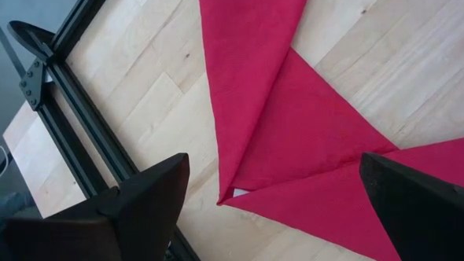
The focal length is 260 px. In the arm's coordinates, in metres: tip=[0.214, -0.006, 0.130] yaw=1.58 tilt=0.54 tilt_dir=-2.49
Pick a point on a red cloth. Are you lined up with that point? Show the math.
Red cloth: at (294, 134)
Where the gripper would land: (315, 152)
Error right in the picture: about -0.019 m
Error up in the picture: about 0.017 m
Picture right, in the arm's axes = (cos(yaw), sin(yaw)) = (cos(1.58), sin(1.58)) = (-0.009, 1.000)
Picture up, in the arm's axes = (-sin(yaw), cos(yaw)) = (-1.000, -0.009)
Move = error right * picture right + error up * picture up = -0.019 * (-0.009, 1.000) + 0.017 * (-1.000, -0.009) = (-0.017, -0.019) m
Goal = tip + move = (0.214, -0.006) + (-0.017, -0.019) = (0.197, -0.025) m
Length of the move = sqrt((-0.017)^2 + (-0.019)^2) = 0.025 m
Lined up (within 0.02 m)? 0.025 >= 0.02, so no
